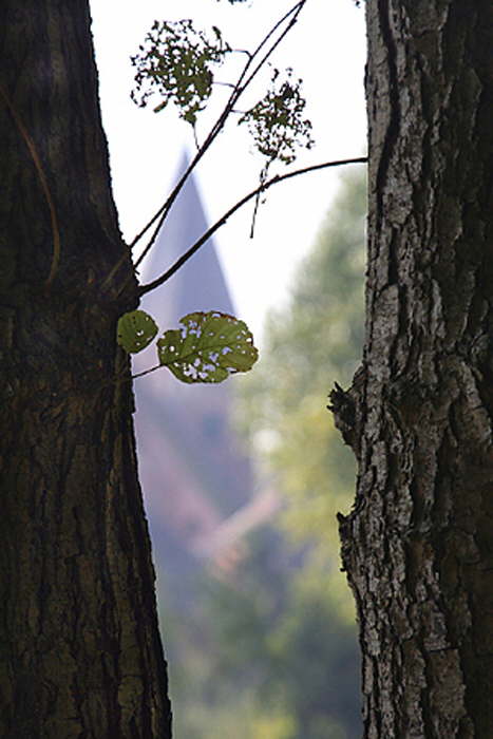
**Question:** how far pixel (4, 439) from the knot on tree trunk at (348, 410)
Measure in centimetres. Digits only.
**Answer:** 32.0

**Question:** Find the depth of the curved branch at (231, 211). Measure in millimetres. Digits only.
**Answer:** 1127

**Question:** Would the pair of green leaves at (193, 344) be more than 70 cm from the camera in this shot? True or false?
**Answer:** True

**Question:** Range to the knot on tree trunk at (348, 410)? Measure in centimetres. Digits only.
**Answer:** 117.3

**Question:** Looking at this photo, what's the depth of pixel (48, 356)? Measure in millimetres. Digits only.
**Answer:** 1036

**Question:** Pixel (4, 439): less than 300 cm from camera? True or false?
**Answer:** True

